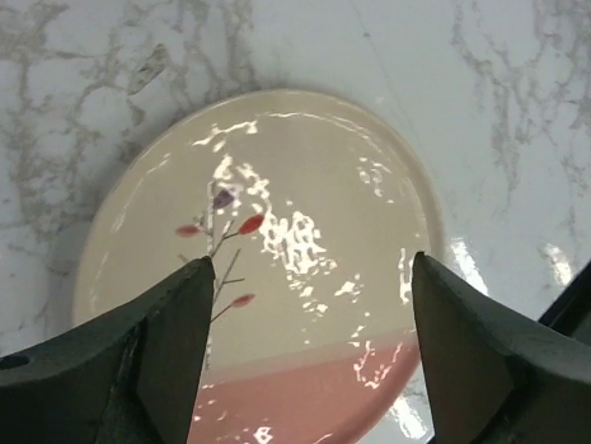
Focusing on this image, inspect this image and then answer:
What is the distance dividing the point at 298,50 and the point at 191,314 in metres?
0.17

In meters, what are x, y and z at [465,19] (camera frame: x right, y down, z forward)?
(0.106, -0.125, 0.300)

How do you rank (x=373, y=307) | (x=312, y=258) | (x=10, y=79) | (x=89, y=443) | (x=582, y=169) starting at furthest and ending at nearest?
(x=582, y=169)
(x=373, y=307)
(x=312, y=258)
(x=10, y=79)
(x=89, y=443)

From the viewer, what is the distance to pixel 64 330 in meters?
0.23

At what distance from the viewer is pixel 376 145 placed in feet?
0.93

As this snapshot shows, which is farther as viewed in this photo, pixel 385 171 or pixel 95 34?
pixel 385 171

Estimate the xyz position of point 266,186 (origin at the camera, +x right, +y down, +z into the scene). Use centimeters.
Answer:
(-1.5, -1.8, 25.8)

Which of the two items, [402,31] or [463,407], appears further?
[402,31]

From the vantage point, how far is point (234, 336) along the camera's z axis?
0.26 meters

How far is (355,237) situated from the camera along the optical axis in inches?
11.38

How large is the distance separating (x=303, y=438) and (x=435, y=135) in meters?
0.20

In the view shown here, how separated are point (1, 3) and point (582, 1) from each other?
14.37 inches

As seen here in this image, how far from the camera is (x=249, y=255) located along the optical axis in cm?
26.1

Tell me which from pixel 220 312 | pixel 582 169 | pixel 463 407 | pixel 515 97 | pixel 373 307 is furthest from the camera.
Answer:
pixel 582 169

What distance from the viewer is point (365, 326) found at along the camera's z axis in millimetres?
302

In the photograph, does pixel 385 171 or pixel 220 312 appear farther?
pixel 385 171

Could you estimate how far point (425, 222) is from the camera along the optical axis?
311 millimetres

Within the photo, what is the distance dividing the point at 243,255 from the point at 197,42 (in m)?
0.11

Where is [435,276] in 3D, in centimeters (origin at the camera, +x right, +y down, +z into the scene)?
(3.4, 1.3, 12.2)

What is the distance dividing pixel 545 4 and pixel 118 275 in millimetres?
323

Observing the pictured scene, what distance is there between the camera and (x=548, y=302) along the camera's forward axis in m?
0.38

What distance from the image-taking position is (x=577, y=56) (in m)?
0.35

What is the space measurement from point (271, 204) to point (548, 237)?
0.23 meters
